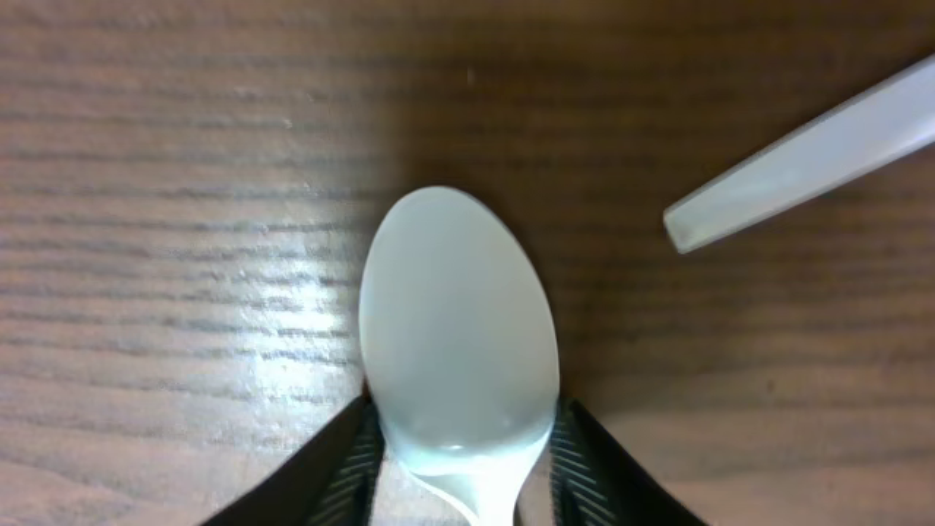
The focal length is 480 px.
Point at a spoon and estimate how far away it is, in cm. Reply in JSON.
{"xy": [456, 316], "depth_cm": 8.2}
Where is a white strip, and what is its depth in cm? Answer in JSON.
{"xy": [878, 126], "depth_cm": 7.5}
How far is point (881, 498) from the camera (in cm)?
10.0
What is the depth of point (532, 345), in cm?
8.4
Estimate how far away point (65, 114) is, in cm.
7.8
